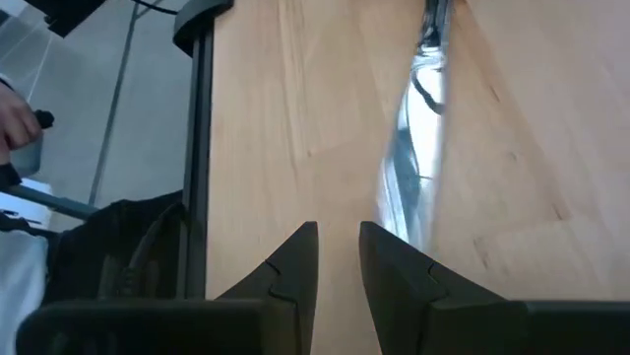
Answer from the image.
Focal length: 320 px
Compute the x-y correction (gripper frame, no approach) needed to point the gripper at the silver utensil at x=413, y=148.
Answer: Right by 29 millimetres; up by 23 millimetres
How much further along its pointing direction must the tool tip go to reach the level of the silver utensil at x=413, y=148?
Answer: Approximately 24 millimetres
